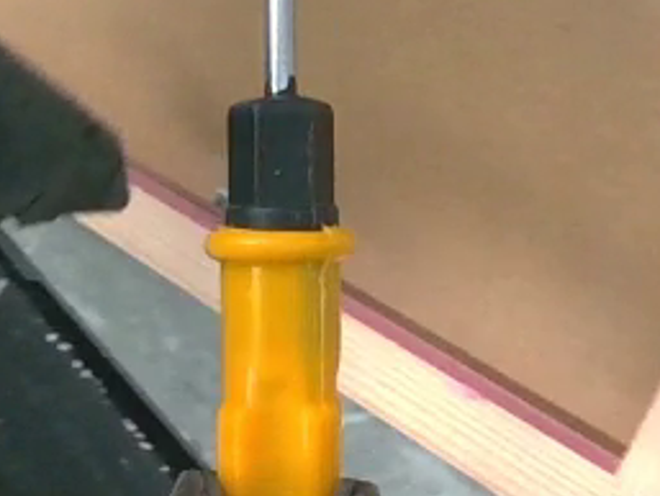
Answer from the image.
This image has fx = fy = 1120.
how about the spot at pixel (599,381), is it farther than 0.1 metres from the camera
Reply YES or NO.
YES

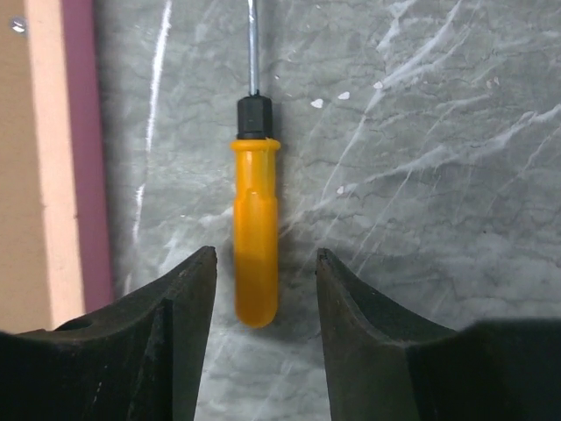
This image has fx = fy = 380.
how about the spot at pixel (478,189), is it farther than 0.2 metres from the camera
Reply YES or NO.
NO

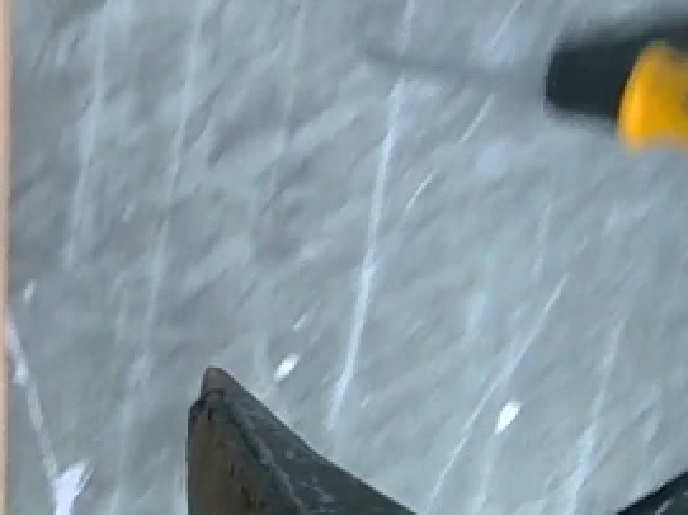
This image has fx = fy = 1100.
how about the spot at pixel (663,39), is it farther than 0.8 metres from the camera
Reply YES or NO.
NO

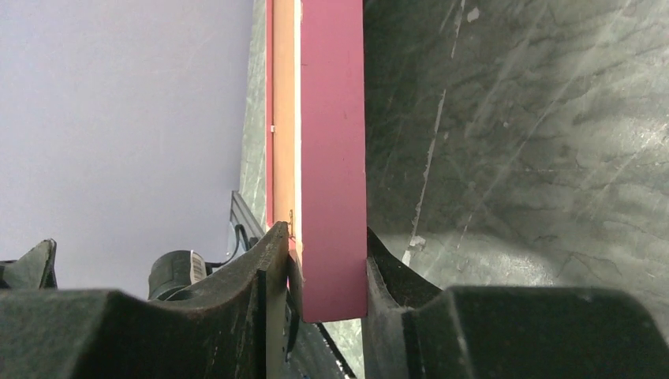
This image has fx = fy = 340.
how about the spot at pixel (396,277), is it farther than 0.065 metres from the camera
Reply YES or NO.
YES

